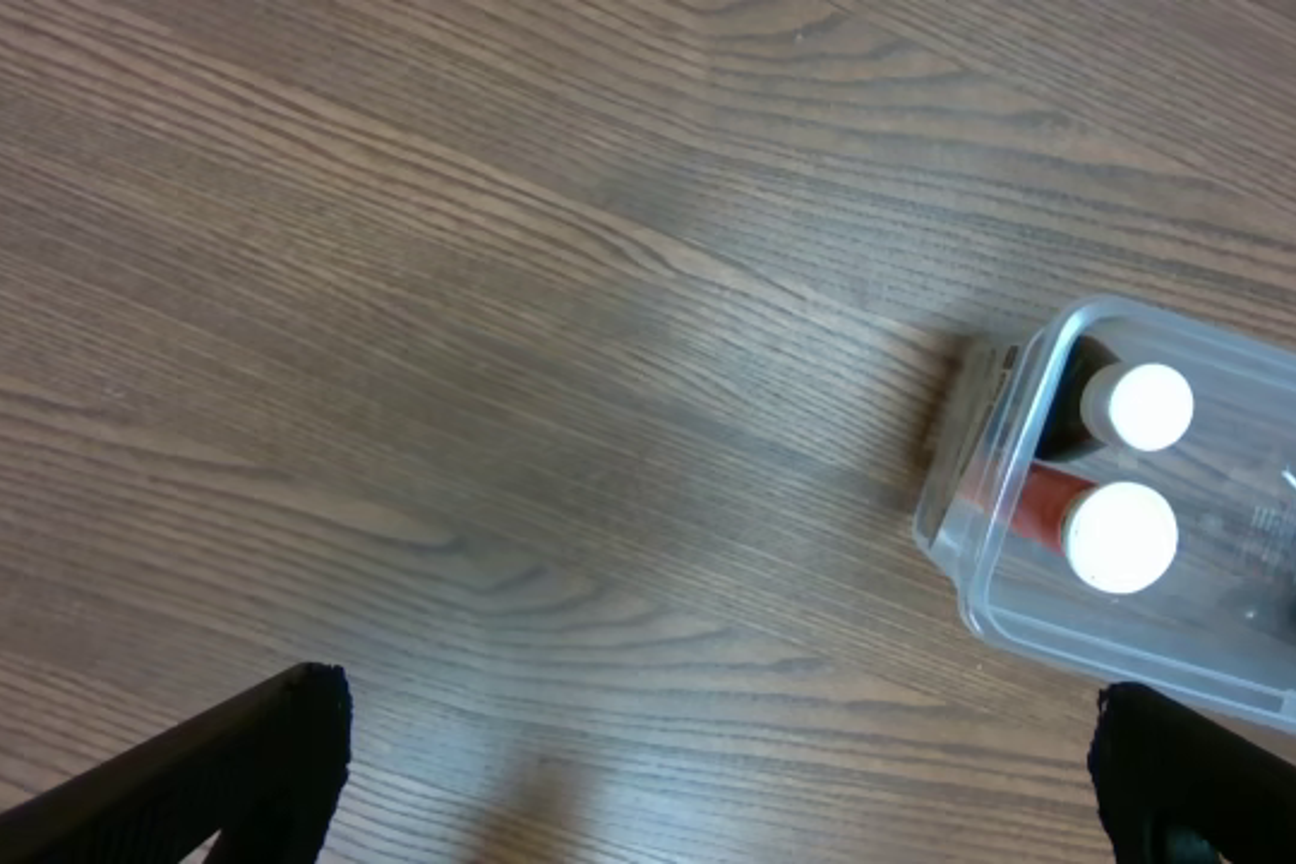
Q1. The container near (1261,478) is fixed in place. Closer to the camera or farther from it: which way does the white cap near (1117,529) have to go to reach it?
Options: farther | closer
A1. farther

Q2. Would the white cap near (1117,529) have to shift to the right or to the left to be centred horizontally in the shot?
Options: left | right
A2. left

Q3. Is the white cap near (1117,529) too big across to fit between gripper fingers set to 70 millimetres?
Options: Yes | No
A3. No

